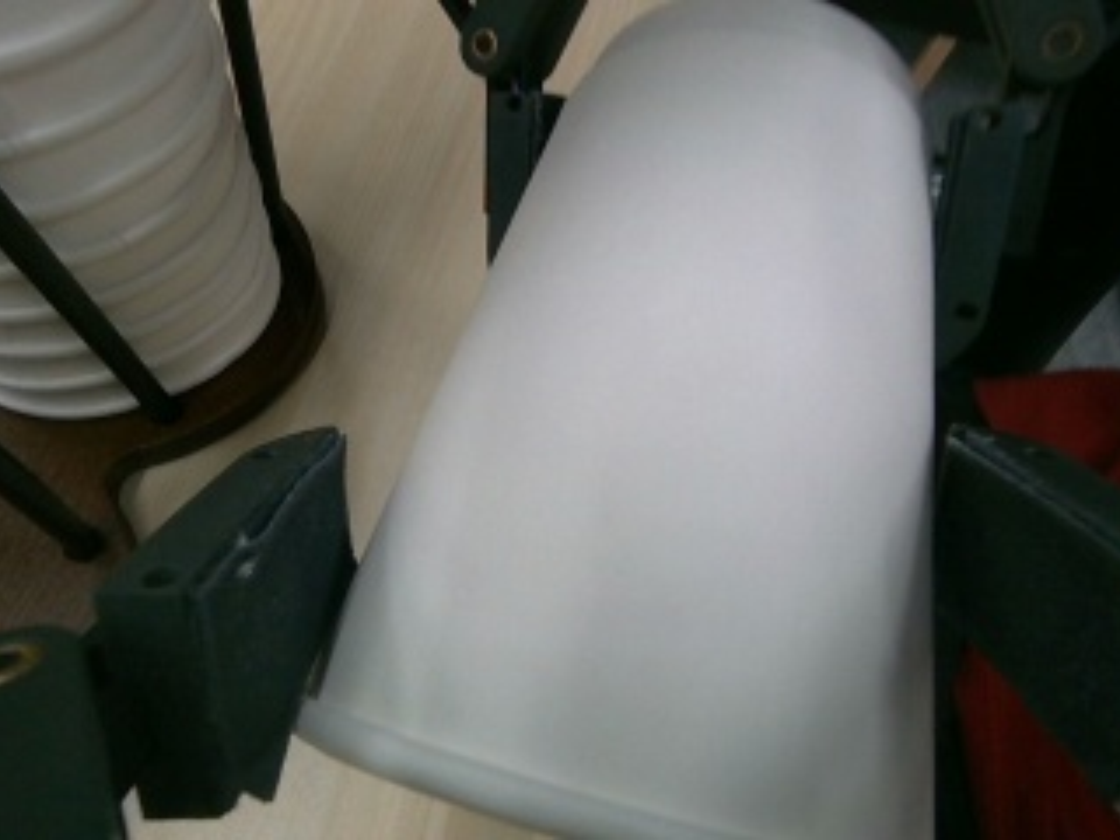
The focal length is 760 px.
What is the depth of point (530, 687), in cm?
6.3
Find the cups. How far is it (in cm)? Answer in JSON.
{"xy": [684, 435], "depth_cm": 7.0}
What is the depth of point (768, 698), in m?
0.06
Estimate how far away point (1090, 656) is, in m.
0.07
